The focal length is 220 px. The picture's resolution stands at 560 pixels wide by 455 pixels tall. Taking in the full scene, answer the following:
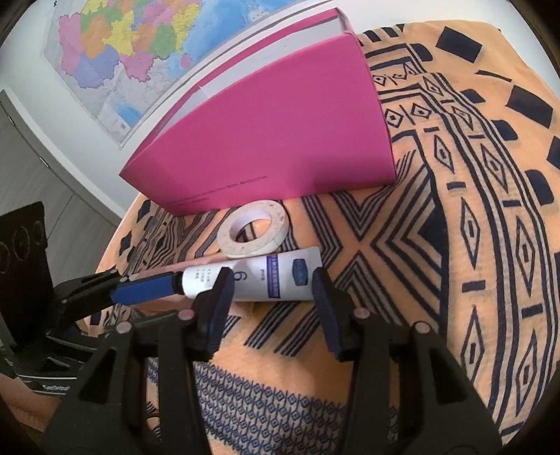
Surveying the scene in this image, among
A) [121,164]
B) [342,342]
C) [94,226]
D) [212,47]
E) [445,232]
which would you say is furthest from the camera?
[94,226]

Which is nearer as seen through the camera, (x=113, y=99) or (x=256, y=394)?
(x=256, y=394)

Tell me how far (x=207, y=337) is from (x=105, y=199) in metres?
1.57

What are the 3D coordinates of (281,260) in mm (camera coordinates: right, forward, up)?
(6, 133, -26)

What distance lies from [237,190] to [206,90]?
0.940 feet

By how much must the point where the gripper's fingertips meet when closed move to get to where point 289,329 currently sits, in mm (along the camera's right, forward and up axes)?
(10, -12, -29)

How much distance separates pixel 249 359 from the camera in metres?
0.12

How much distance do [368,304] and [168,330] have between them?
9.7 centimetres

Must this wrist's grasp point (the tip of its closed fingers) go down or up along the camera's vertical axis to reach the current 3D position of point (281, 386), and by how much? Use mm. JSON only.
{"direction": "down", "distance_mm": 59}

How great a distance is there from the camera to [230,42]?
0.946 ft

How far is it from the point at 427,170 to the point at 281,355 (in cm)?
15.6

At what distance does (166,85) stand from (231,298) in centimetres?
51.8

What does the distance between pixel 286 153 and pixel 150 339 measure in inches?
5.15

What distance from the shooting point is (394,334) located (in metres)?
0.06

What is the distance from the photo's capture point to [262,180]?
171 mm

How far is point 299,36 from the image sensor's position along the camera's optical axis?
0.749 ft

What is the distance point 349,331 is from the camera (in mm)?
70

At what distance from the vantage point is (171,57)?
1.077ft

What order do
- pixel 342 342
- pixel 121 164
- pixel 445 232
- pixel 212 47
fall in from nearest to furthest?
pixel 342 342
pixel 445 232
pixel 212 47
pixel 121 164

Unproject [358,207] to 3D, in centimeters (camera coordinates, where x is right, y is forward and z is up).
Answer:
(5.8, 13.7, 0.8)

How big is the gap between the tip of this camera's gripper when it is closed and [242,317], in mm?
40

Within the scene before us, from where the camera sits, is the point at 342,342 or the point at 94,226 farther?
the point at 94,226

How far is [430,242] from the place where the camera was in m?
0.10

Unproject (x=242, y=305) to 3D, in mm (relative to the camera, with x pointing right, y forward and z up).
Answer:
(-20, 136, -58)

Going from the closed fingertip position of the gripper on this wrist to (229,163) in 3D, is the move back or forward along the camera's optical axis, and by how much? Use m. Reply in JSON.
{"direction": "forward", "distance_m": 0.033}

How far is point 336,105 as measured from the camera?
0.10 meters

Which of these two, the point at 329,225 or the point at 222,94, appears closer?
the point at 222,94
